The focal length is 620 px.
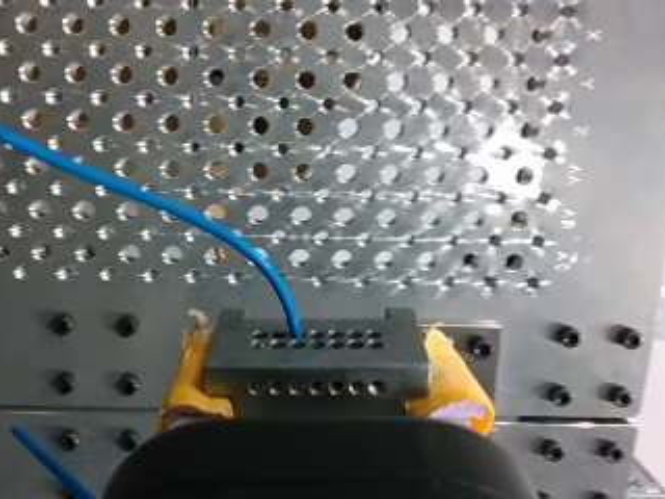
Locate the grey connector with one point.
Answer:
(316, 364)

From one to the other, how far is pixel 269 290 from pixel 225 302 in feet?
0.072

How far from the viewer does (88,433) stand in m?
0.308

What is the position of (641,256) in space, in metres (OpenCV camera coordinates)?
(0.144, 0.004, 0.300)

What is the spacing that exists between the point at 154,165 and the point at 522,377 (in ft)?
0.666

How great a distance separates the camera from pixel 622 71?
28.1cm

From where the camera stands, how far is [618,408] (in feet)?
1.033

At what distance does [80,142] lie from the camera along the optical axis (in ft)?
0.913

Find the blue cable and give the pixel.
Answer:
[90, 177]

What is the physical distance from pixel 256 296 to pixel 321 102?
0.309ft

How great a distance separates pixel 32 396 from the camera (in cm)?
30.3

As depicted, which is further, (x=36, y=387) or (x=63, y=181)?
(x=36, y=387)

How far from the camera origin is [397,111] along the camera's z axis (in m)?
0.281

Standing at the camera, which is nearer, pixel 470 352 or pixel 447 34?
pixel 447 34

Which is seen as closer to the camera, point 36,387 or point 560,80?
point 560,80

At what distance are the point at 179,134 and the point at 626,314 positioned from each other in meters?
0.226

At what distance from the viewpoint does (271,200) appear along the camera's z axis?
28.7 cm

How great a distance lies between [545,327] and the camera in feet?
1.002

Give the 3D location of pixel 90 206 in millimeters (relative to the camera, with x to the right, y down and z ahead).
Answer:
(-112, -20, 285)
